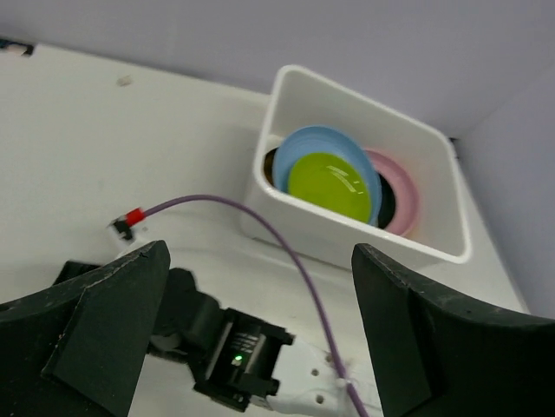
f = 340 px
greater camera distance (pixel (x=309, y=186), pixel (x=413, y=142)) ... pixel (x=413, y=142)
distant one of pixel (x=499, y=290), pixel (x=412, y=125) ... pixel (x=499, y=290)
closer to viewer pixel (x=386, y=240) vs pixel (x=118, y=358) ... pixel (x=118, y=358)
pixel (x=132, y=78) depth value (cm) ... 64.3
